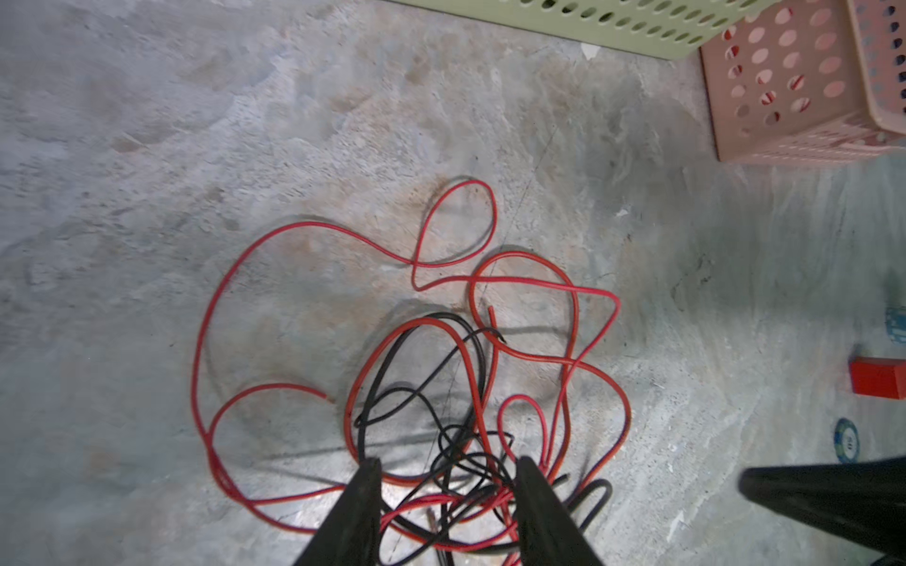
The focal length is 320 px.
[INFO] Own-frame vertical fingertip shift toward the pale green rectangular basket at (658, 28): Up.
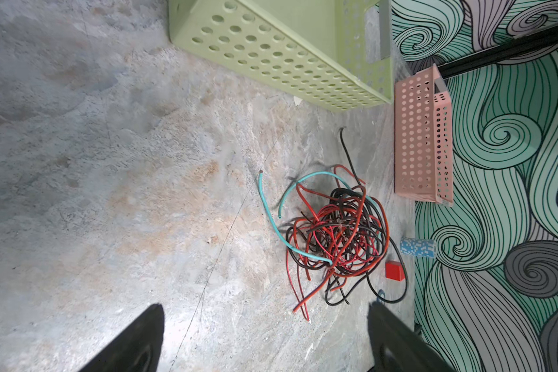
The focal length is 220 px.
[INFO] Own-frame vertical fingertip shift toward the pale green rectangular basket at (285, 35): Up.
